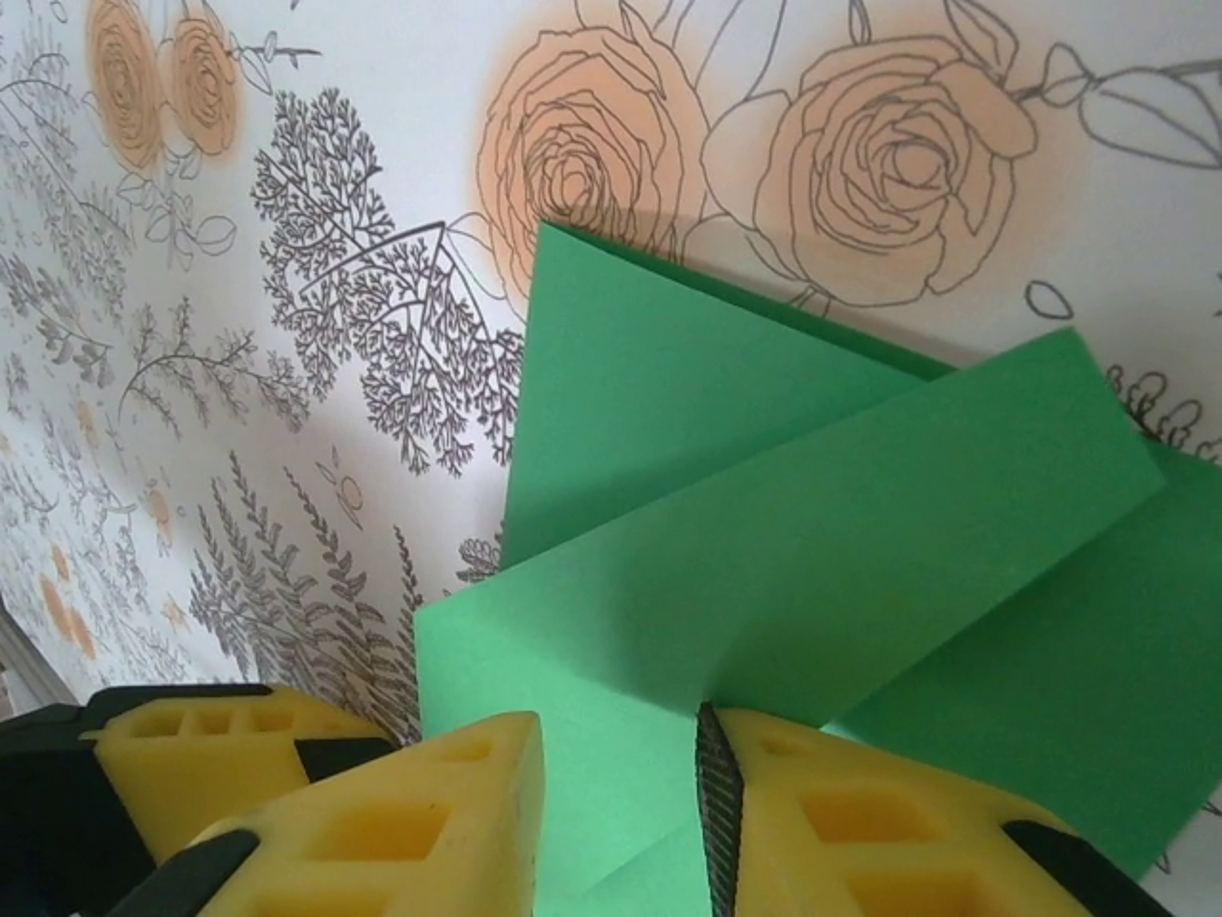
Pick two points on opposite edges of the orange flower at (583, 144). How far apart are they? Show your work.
Actual span ≈ 2.9 cm
Edge pixels: (542, 35), (619, 239)
Apparent span = √((619 - 542)² + (239 - 35)²) = 218 px
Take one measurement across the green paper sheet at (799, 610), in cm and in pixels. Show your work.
Actual span ≈ 2.9 cm
Edge pixels: (714, 476), (857, 702)
Apparent span = √((857 - 714)² + (702 - 476)²) = 267 px
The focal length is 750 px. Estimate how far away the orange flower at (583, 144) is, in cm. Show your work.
Distance from the camera = focal length × actual span / apparent span = 750 × 2.9 / 218 = 10.0 cm
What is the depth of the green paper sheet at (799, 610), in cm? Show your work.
Distance from the camera = focal length × actual span / apparent span = 750 × 2.9 / 267 = 8.1 cm
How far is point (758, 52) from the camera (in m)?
0.080
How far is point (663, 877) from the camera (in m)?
0.119
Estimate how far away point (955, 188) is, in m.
0.071
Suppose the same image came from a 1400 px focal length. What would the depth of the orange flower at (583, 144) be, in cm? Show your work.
Distance from the camera = focal length × actual span / apparent span = 1400 × 2.9 / 218 = 18.6 cm
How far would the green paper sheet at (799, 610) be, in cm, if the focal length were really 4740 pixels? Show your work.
Distance from the camera = focal length × actual span / apparent span = 4740 × 2.9 / 267 = 51.5 cm
